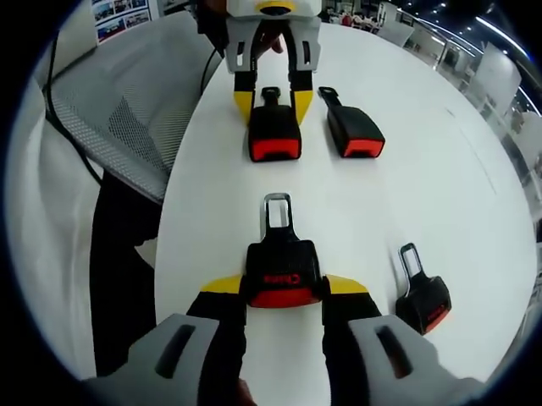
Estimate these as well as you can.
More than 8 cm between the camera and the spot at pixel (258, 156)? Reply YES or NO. YES
